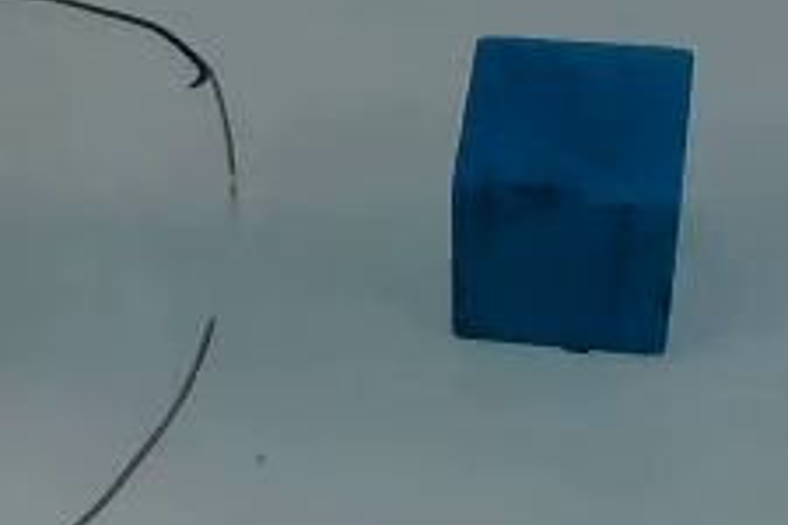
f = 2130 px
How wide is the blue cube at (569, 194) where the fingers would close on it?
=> 0.047 m
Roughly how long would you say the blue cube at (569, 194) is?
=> 0.069 m
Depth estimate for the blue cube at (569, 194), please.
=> 0.442 m
